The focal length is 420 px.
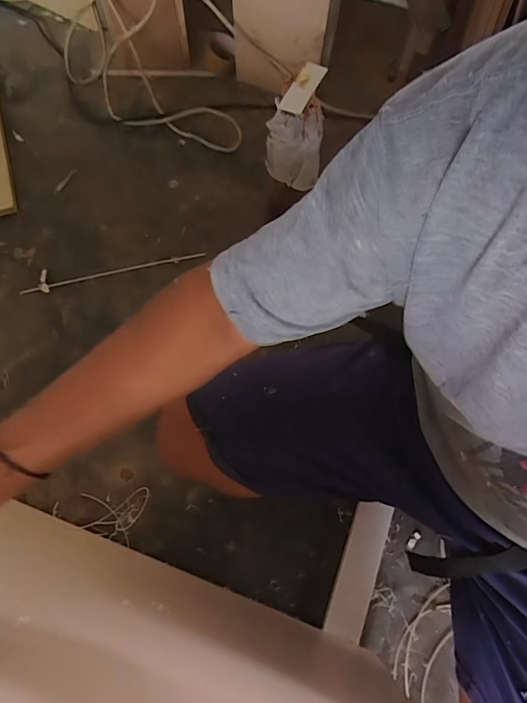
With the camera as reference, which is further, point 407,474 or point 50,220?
point 50,220

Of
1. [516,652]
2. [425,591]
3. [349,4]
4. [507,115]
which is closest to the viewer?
[507,115]

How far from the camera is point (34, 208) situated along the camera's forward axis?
0.96m

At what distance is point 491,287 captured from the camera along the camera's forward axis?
23.1 centimetres

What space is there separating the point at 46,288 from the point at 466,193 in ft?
2.87

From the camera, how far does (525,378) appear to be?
9.75 inches

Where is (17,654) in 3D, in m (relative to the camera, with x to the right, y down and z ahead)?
(-0.174, 0.214, 0.298)

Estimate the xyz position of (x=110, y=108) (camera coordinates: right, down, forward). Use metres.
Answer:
(-0.373, -0.593, 1.028)

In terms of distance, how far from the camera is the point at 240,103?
1.09m

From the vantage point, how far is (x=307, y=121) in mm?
692

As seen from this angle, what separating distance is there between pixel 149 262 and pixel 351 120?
25.32 inches

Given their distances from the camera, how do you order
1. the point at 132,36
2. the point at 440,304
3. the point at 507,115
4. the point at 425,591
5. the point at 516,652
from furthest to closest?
the point at 132,36 > the point at 425,591 > the point at 516,652 > the point at 440,304 > the point at 507,115

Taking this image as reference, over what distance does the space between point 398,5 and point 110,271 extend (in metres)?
1.06

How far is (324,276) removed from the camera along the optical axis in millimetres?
278

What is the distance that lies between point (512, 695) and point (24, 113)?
139.5cm

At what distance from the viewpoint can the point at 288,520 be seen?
756 millimetres

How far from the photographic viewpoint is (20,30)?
44.69 inches

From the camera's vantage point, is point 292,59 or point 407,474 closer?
point 407,474

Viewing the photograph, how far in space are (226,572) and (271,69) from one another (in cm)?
117.0

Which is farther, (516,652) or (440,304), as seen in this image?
(516,652)

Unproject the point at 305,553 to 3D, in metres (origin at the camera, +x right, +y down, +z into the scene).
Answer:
(0.073, 0.352, 0.735)

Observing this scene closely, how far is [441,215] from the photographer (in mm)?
221

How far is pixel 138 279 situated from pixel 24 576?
605 mm
